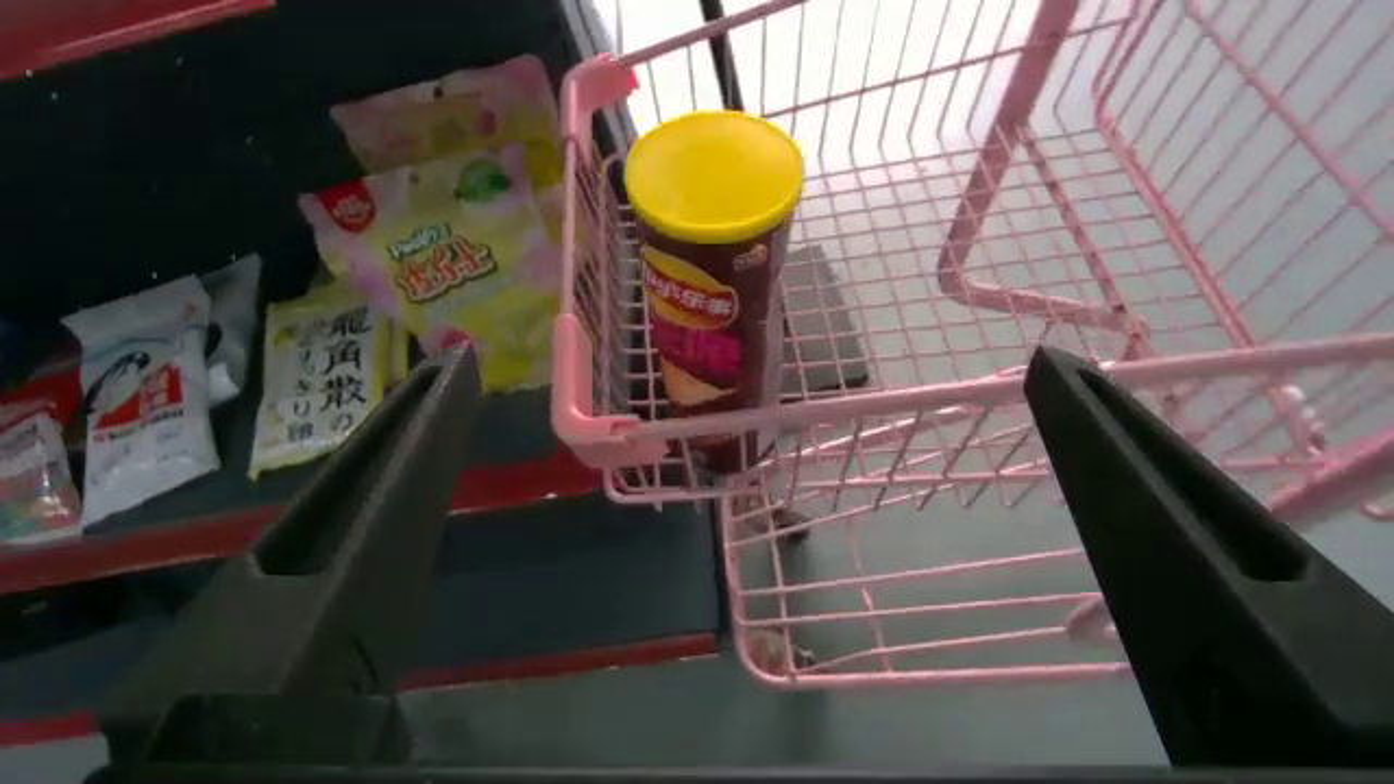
On screen, must the yellow lid move down or up to reach the white candy bag at [153, 449]?
Down
Against the yellow lid, is the white candy bag at [153, 449] farther from or nearer to the camera? Reply farther or closer.
Farther
The white candy bag at [153, 449] is where the yellow lid has to end up. Which way does it move, left or right?
Left
Is the yellow lid too wide to fit between the fingers when they open to 52 mm? Return a boolean.
True
